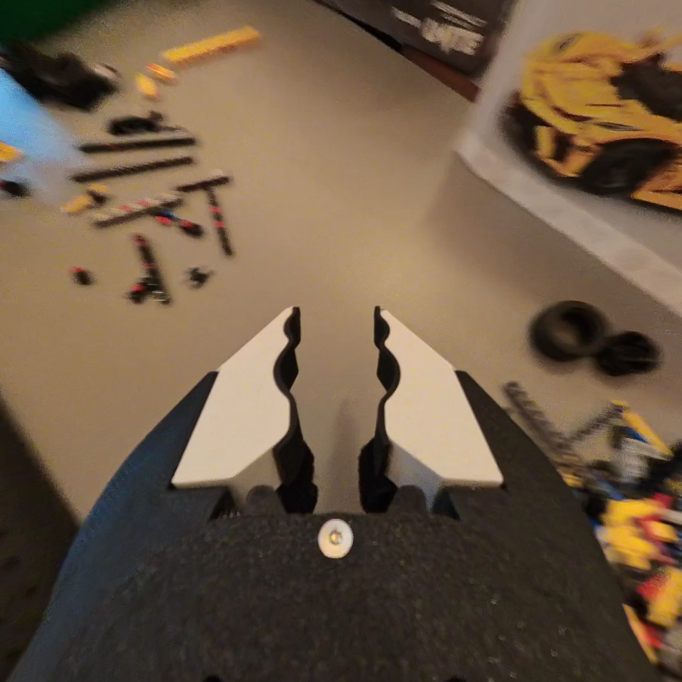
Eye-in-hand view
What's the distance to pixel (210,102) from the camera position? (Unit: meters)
0.300 meters.
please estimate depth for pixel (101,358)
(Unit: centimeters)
23.6 centimeters.
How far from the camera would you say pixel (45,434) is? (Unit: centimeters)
22.1 centimeters.
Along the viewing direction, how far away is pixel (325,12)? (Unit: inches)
12.9 inches.
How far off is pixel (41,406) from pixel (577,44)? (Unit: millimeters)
446 millimeters.
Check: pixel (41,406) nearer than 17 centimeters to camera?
No.
